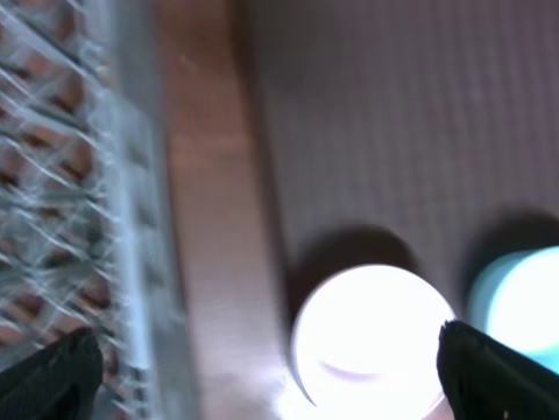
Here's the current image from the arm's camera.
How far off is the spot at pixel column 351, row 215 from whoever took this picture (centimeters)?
31.8 centimeters

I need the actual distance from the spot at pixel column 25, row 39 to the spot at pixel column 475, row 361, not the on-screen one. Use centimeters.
35.3 centimeters

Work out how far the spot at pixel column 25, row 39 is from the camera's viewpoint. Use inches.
11.1 inches

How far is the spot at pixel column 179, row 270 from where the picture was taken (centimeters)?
30.9 centimeters

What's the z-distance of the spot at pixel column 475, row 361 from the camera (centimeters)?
8.0 centimeters

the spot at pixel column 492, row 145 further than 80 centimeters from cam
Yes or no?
no

